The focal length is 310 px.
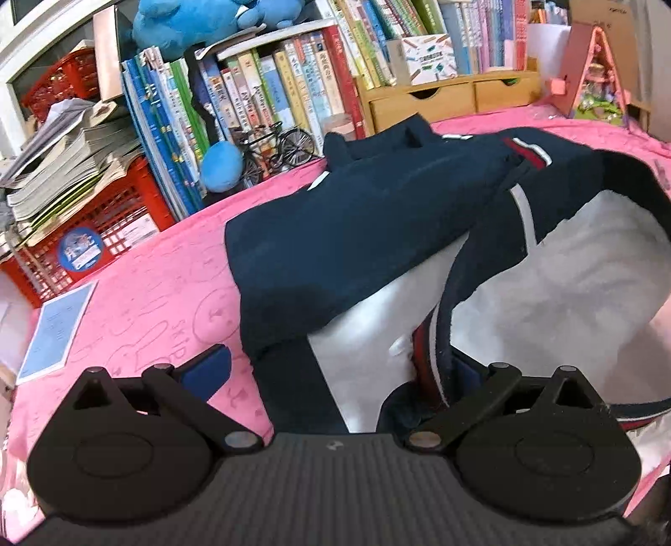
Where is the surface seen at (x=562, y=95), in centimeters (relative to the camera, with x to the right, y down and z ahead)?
(48.4, -37.7, 45.8)

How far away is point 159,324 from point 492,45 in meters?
0.79

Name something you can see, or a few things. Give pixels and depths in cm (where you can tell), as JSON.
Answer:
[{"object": "pink table cover", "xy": [159, 294], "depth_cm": 33.0}, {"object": "blue leaflet", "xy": [58, 332]}, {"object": "navy jacket", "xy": [357, 217], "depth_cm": 29.2}]

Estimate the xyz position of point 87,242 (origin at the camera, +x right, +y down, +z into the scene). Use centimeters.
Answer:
(-39.9, -4.9, 39.1)

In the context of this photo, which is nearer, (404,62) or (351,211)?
(351,211)

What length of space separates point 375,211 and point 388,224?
23mm

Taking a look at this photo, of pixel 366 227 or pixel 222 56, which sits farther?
pixel 222 56

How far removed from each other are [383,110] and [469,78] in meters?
0.21

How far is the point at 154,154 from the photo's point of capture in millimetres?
383

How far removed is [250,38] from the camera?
1.228 ft

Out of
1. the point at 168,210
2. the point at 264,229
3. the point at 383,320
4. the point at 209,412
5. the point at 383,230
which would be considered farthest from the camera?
the point at 168,210

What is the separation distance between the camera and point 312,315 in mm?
221

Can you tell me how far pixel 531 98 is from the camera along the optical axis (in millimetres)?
541

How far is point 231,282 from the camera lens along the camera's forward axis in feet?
1.01

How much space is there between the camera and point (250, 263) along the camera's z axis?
0.29 meters

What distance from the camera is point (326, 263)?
10.22 inches

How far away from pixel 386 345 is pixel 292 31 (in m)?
0.47

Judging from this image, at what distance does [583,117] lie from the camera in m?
0.44
